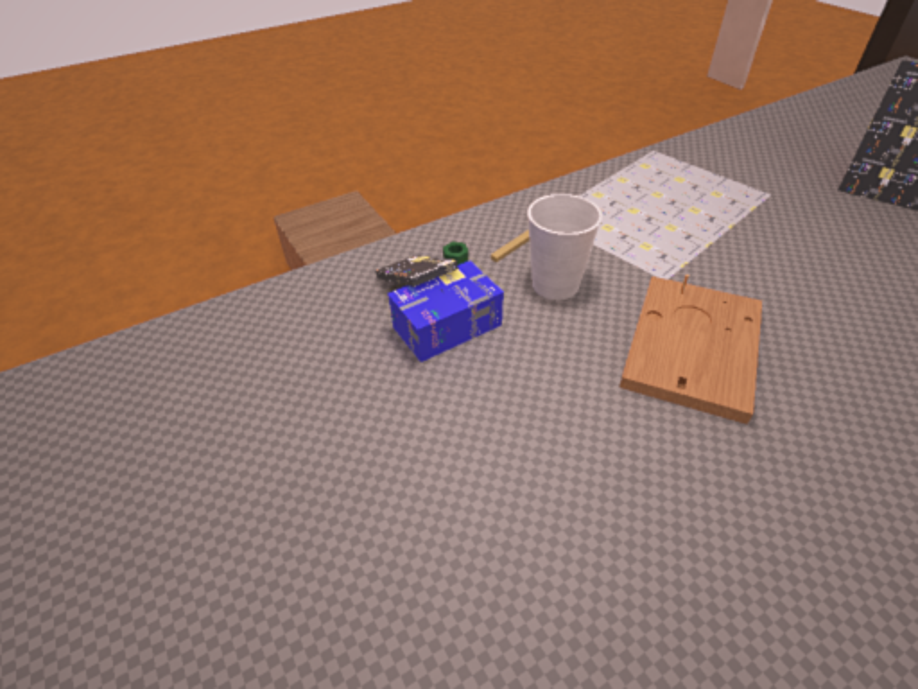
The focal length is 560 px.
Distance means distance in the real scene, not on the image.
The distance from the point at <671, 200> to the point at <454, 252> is 35.8 cm.
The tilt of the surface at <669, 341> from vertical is 90°.
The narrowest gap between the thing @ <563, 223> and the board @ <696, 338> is 8.0 cm.
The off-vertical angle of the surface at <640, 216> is 90°.
